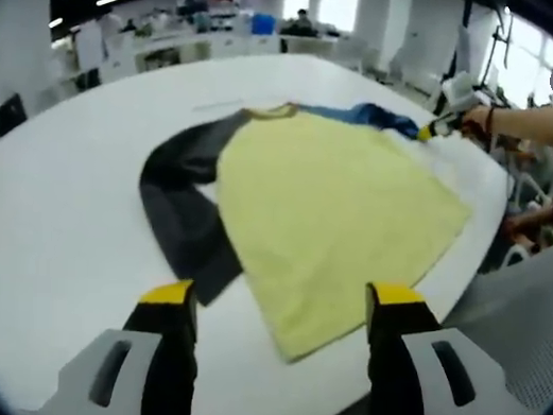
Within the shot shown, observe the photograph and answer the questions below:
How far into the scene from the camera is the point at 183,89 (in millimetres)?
557

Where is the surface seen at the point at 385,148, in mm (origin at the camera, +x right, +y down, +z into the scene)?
(208, -110, 383)

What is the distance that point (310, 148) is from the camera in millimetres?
357

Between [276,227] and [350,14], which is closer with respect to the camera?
[276,227]

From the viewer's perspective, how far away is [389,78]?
274.6 cm

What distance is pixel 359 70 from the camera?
7.416 ft

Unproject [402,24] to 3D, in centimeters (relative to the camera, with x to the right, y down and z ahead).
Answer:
(237.0, -333.0, 264.4)

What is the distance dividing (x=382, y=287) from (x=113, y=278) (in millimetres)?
246

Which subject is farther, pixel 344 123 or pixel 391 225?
pixel 344 123

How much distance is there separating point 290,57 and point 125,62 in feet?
5.41

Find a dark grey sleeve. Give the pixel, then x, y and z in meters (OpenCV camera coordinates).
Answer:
(180, 206), at (-0.113, 0.000, 0.250)

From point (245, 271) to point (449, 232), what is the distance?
0.28m

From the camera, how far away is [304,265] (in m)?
0.22

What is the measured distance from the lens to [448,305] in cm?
18.2

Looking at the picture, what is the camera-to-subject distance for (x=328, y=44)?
2.25m

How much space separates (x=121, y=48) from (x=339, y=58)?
234.2cm

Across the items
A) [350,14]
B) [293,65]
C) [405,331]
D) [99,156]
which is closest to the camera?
[405,331]

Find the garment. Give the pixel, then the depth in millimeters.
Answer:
[329, 206], 273 millimeters

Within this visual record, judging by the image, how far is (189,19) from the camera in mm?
3703
